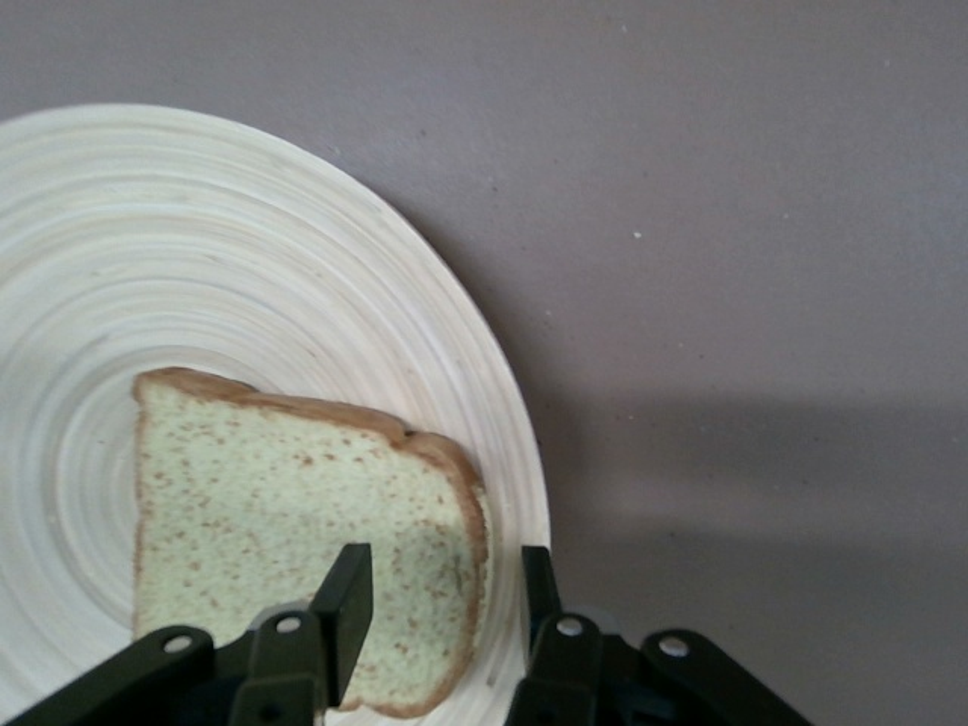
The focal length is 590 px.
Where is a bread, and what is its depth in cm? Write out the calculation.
Pixel: (286, 484)
Endpoints: (139, 513), (484, 586)
Size in the image = √((484 - 139)² + (586 - 513)²) = 353 px
Physical size ≈ 13.4 cm
Depth = focal length · physical size / size in the image = 590 · 13.4 / 353 = 22.4 cm
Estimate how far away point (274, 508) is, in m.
0.211
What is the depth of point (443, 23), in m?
0.222
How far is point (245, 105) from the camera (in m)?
0.238
